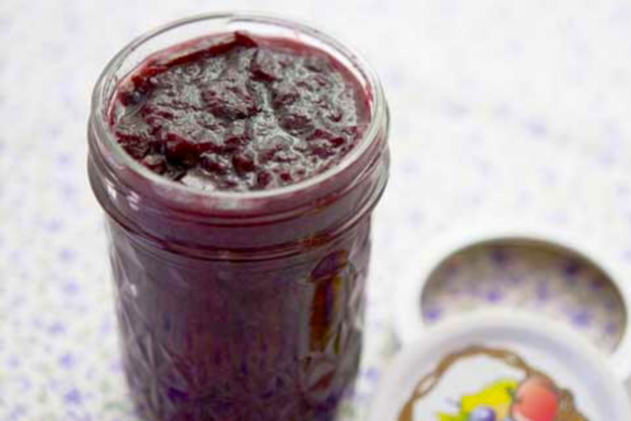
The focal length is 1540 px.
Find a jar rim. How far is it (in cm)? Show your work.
Location: (230, 19)
Endpoints: (91, 111), (385, 101)
Size in pixels = √((385 - 91)² + (111 - 101)²) = 294 px
Physical size ≈ 6.9 cm
Distance from the camera = focal length × physical size / size in pixels = 1540 × 6.9 / 294 = 36.1 cm
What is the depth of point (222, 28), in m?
0.39
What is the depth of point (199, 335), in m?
0.37
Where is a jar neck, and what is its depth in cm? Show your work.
Location: (236, 209)
Endpoints: (90, 157), (386, 171)
Size in pixels = √((386 - 90)² + (171 - 157)²) = 296 px
Physical size ≈ 6.7 cm
Distance from the camera = focal length × physical size / size in pixels = 1540 × 6.7 / 296 = 34.9 cm
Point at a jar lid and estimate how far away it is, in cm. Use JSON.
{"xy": [544, 242], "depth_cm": 46.5}
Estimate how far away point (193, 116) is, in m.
0.36
